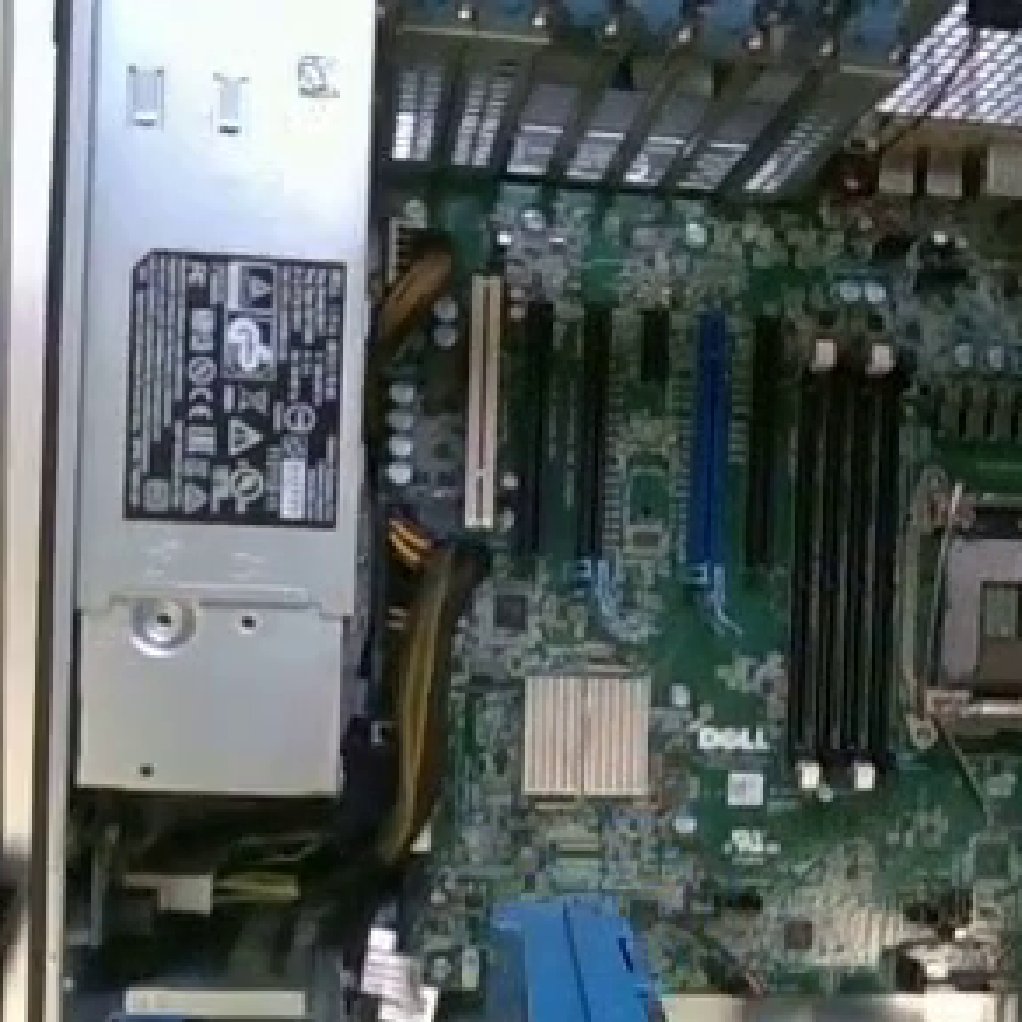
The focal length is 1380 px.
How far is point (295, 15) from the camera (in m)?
0.327
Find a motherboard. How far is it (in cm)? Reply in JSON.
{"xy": [838, 481], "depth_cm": 50.0}
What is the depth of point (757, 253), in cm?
49.7
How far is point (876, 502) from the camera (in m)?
0.502
